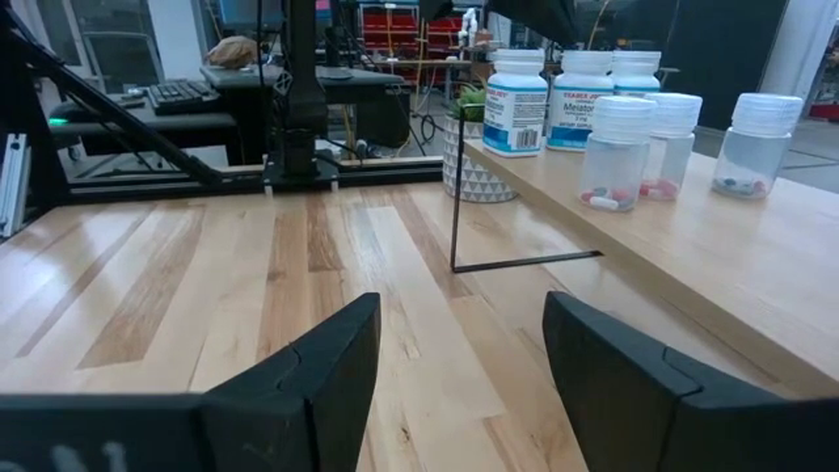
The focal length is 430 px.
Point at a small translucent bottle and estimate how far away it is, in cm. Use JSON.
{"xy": [619, 138], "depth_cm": 23.5}
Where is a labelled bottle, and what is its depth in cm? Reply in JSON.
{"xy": [517, 87], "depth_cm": 33.5}
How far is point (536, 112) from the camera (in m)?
0.34
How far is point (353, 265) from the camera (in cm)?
48.8
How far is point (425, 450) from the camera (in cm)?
27.0
